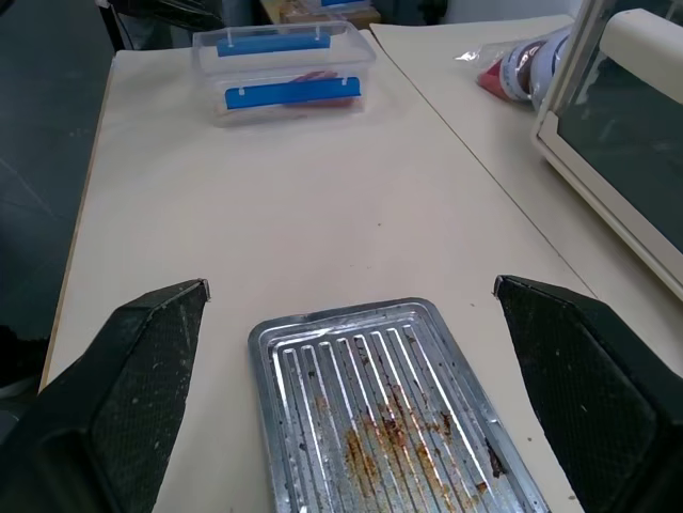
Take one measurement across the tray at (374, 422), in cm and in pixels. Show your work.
Actual size ≈ 13.6 cm
Endpoints: (267, 440), (489, 403)
Size in the image = √((489 − 267)² + (440 − 403)²) = 225 px
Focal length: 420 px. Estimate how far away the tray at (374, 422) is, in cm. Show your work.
Depth = focal length × actual size ÷ size in the image = 420 × 13.6 ÷ 225 = 25.4 cm
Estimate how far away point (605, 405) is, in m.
0.064
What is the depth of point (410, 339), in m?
0.293
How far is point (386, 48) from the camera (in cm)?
65.9
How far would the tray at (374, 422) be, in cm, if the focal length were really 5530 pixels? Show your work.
Depth = focal length × actual size ÷ size in the image = 5530 × 13.6 ÷ 225 = 334.3 cm
